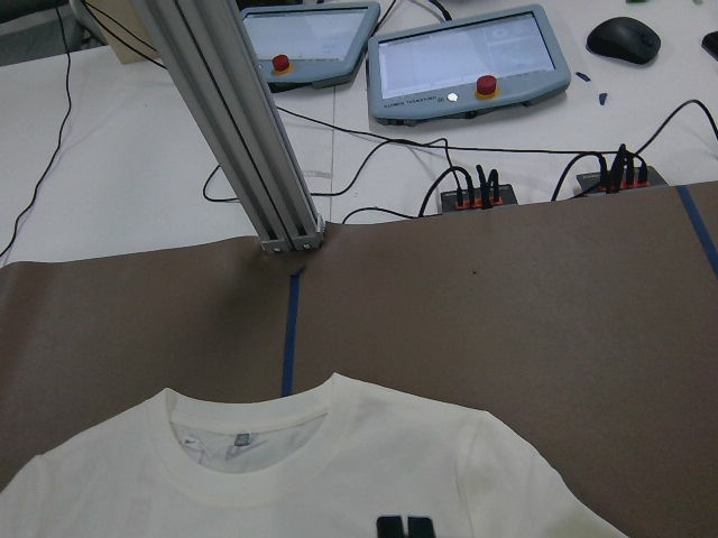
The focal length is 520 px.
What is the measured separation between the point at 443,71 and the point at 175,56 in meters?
0.532

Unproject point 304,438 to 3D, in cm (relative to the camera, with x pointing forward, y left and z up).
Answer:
(44.7, 4.8, -14.8)

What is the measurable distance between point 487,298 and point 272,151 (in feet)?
0.789

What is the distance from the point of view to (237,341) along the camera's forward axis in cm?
51.8

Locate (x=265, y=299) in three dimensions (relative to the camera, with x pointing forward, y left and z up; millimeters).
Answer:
(540, 99, -34)

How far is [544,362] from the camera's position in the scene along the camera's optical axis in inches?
17.63

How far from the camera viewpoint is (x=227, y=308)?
54.2cm

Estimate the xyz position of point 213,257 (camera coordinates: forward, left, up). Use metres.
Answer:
(0.586, 0.166, 0.011)

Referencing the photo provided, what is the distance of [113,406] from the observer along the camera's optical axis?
50.1 centimetres

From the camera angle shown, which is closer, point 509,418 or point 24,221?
point 509,418

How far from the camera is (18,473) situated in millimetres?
475

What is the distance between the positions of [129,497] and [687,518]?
1.434 feet

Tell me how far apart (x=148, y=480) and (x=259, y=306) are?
186 millimetres

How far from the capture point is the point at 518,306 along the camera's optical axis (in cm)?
48.2

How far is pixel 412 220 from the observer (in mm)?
563

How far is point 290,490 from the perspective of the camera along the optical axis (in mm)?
424

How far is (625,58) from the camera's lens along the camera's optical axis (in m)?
0.796

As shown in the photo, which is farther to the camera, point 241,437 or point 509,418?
point 241,437

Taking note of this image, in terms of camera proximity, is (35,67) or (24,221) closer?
(24,221)

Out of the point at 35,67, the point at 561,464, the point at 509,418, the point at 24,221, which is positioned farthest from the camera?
the point at 35,67

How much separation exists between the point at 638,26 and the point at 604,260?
0.509 metres

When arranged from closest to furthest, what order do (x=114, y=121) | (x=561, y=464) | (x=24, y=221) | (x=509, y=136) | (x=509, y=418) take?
1. (x=561, y=464)
2. (x=509, y=418)
3. (x=509, y=136)
4. (x=24, y=221)
5. (x=114, y=121)

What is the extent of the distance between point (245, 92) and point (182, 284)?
250 millimetres
